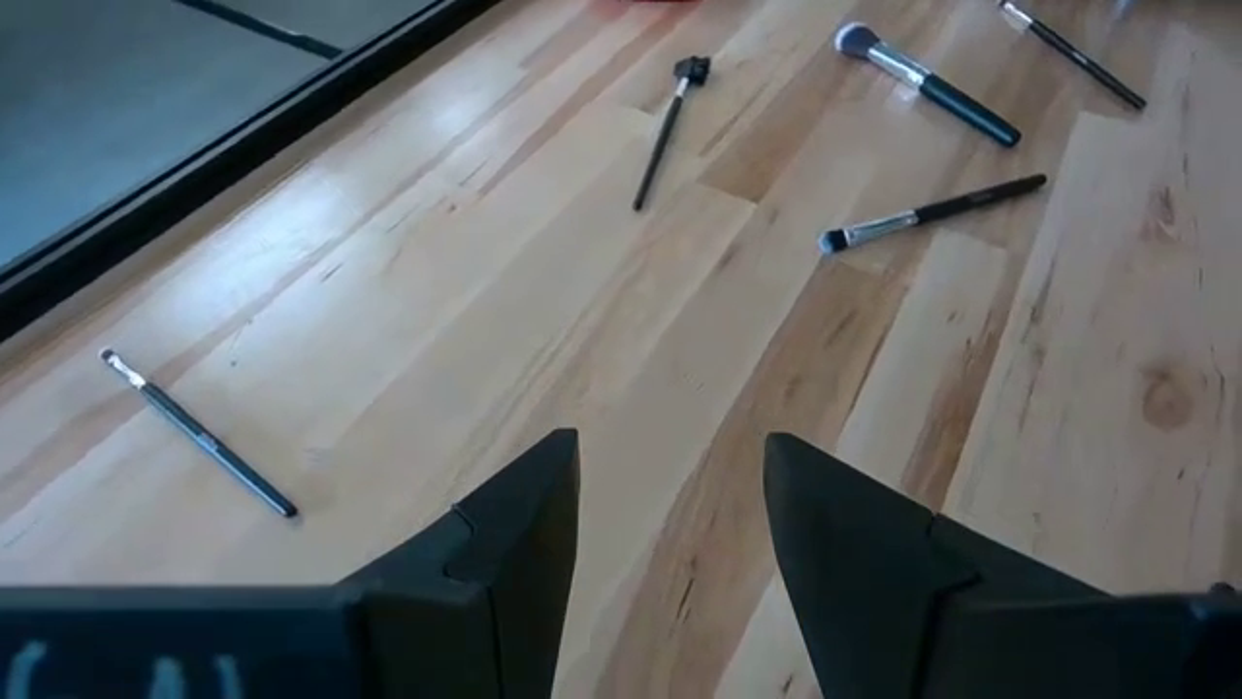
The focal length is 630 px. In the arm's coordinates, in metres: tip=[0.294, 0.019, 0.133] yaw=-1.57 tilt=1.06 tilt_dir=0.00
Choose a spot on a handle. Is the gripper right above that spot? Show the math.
Handle: at (942, 94)
Where the gripper would land: (652, 669)
Offset right in the picture: about 0.182 m
Offset up in the picture: about 0.313 m
Picture right, in the arm's axes = (cos(yaw), sin(yaw)) = (cos(-1.57), sin(-1.57)) = (0.001, -1.000)
Picture up, in the arm's axes = (-sin(yaw), cos(yaw)) = (1.000, 0.001)
Move = offset right * picture right + offset up * picture up = 0.182 * (0.001, -1.000) + 0.313 * (1.000, 0.001) = (0.313, -0.182) m
Goal = tip + move = (0.294, 0.019) + (0.313, -0.182) = (0.607, -0.163) m
Distance to move = sqrt(0.313^2 + (-0.182)^2) = 0.362 m
Lined up (within 0.02 m)? 0.362 >= 0.02, so no
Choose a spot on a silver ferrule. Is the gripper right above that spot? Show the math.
Silver ferrule: at (885, 57)
Where the gripper would land: (652, 669)
Offset right in the picture: about 0.158 m
Offset up in the picture: about 0.357 m
Picture right, in the arm's axes = (cos(yaw), sin(yaw)) = (cos(-1.57), sin(-1.57)) = (0.001, -1.000)
Picture up, in the arm's axes = (-sin(yaw), cos(yaw)) = (1.000, 0.001)
Move = offset right * picture right + offset up * picture up = 0.158 * (0.001, -1.000) + 0.357 * (1.000, 0.001) = (0.357, -0.158) m
Goal = tip + move = (0.294, 0.019) + (0.357, -0.158) = (0.651, -0.139) m
Distance to move = sqrt(0.357^2 + (-0.158)^2) = 0.390 m
Lined up (within 0.02 m)? 0.390 >= 0.02, so no
